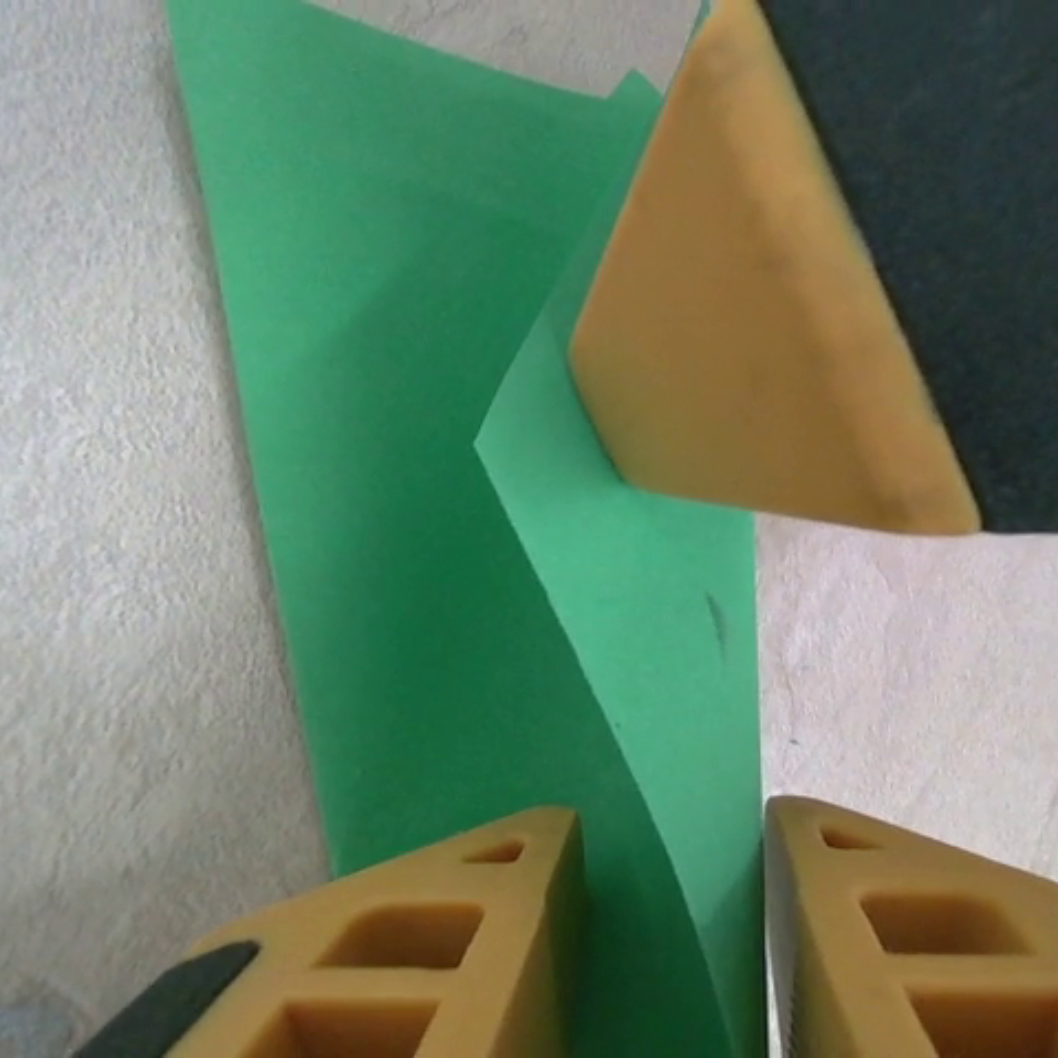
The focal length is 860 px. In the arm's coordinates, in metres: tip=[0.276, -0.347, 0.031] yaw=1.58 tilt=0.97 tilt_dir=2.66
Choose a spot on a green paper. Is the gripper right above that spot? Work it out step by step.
Green paper: pixel (519, 629)
Spot straight below the gripper: (666, 837)
Gap right in the image ≈ -0.015 m
Gap up in the image ≈ 0.023 m
Image right, in the arm's axes = (cos(yaw), sin(yaw)) = (cos(1.58), sin(1.58)) = (-0.009, 1.000)
Image up, in the arm's axes = (-sin(yaw), cos(yaw)) = (-1.000, -0.009)
Move = gap right · image right + gap up · image up = -0.015 · (-0.009, 1.000) + 0.023 · (-1.000, -0.009) = (-0.023, -0.015) m
Goal = tip + move = (0.276, -0.347) + (-0.023, -0.015) = (0.253, -0.362) m
Length of the move = √((-0.023)² + (-0.015)²) = 0.027 m
Lined up (within 0.02 m)? 0.027 ≥ 0.02, so no
